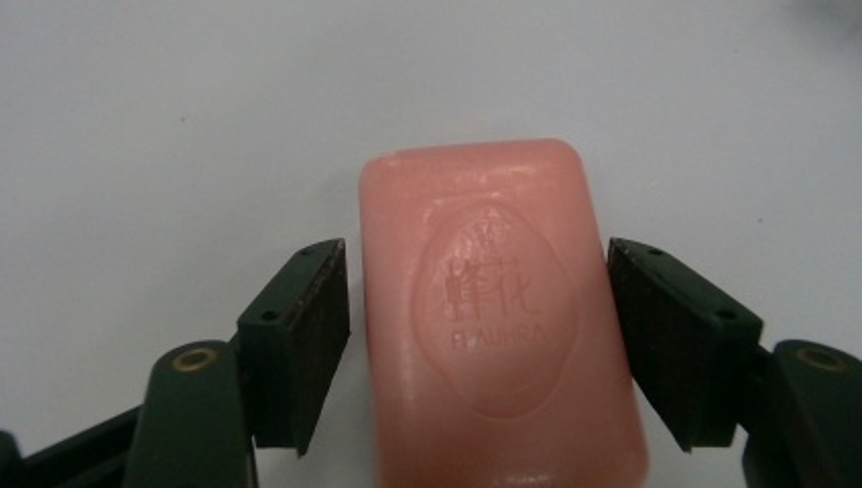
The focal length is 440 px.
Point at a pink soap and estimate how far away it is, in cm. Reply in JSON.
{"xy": [507, 411], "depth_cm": 7.7}
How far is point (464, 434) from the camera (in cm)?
7.6
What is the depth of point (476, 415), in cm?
7.7
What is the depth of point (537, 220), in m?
0.086
